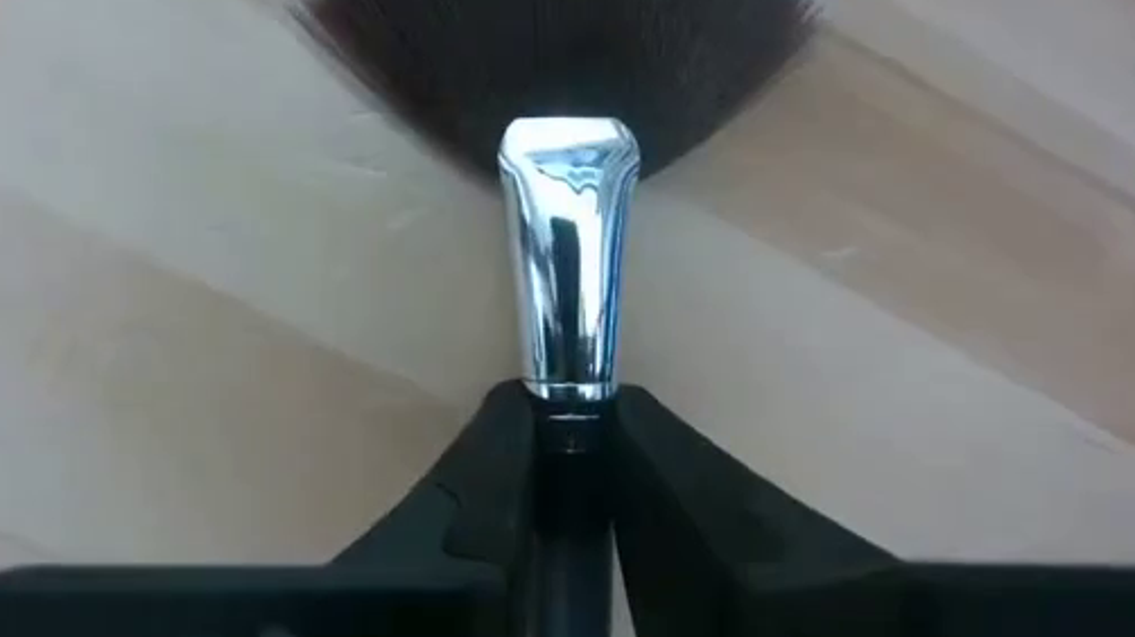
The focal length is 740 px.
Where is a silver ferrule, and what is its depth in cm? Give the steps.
Position in the image: (566, 263)
Edges: (569, 118), (569, 403)
Size in pixels = 403 - 118 = 285 px
Physical size ≈ 3.5 cm
Depth = focal length * physical size / size in pixels = 740 * 3.5 / 285 = 9.1 cm
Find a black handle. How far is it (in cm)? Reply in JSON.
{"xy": [559, 419], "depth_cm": 9.1}
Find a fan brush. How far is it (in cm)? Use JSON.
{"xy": [561, 12], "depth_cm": 9.2}
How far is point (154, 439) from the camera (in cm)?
10.0
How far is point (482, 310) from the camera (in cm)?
10.3
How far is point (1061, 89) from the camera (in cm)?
10.8
